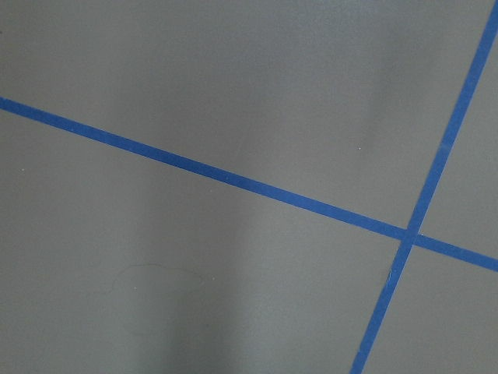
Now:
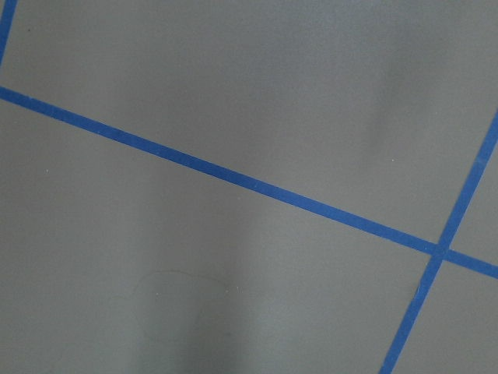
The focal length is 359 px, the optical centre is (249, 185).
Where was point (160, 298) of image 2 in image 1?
[138, 291]
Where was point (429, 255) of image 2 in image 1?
[399, 241]
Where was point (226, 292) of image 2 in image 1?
[203, 284]
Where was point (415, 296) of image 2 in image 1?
[388, 281]
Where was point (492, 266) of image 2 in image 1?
[461, 250]
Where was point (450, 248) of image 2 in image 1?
[419, 232]
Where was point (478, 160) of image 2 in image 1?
[442, 145]
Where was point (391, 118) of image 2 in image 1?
[356, 107]
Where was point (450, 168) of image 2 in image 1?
[416, 155]
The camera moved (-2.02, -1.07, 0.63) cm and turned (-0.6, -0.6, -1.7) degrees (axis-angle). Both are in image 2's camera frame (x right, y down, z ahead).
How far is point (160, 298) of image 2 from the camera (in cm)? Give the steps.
Same point in image 1: (138, 291)
Lens distortion: small
With the camera's turn undone = (138, 291) rotated by (0.6, 0.6, 1.7) degrees = (139, 283)
Parallax in x = 139 - 160 = -21 px
Pixels from centre = 139 - 249 = -110 px
Depth = (focal length * move right - pixels from centre * move ahead) / parallax = (359 * (-2.02) - (-110) * 0.63) / (-21) = (-725.18 - (-69.3)) / (-21) = -655.88 / (-21) = 31.2 cm
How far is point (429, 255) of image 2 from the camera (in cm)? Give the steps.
Same point in image 1: (399, 241)
Lens distortion: small
With the camera's turn undone = (399, 241) rotated by (0.6, 0.6, 1.7) degrees = (402, 242)
Parallax in x = 402 - 429 = -27 px
Pixels from centre = 402 - 249 = 153 px
Depth = (focal length * move right - pixels from centre * move ahead) / parallax = (359 * (-2.02) - 153 * 0.63) / (-27) = (-725.18 - 96.39) / (-27) = -821.57 / (-27) = 30.4 cm
